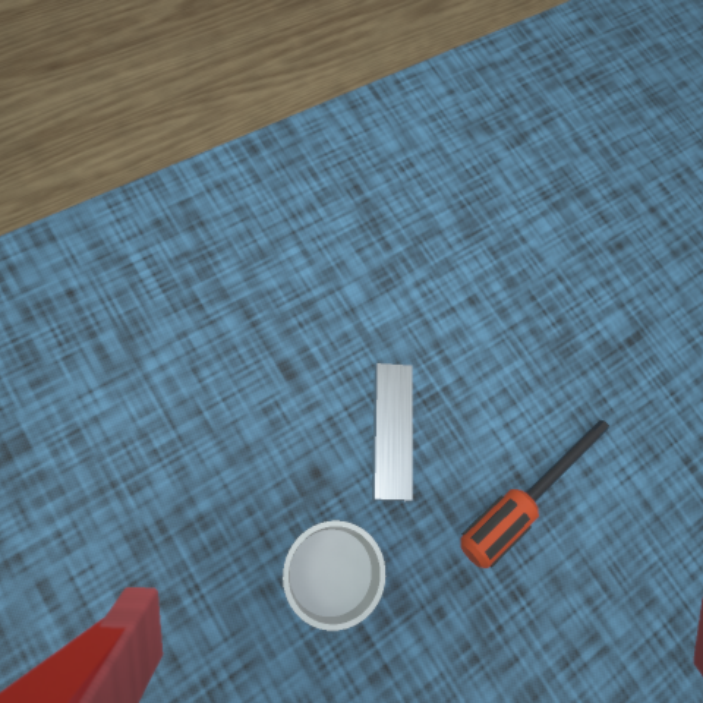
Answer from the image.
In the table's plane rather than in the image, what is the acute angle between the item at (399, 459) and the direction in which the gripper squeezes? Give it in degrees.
90
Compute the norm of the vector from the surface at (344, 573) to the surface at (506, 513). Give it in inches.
4
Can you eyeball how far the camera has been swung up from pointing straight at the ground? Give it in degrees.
19
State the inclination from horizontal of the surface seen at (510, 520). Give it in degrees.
7
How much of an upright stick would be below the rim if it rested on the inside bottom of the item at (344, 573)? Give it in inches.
1
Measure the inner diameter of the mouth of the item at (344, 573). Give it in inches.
2
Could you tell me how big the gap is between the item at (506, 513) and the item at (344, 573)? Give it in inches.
2
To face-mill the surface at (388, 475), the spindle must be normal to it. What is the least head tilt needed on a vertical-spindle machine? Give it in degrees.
0
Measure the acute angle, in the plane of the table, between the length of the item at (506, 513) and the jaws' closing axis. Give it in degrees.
41
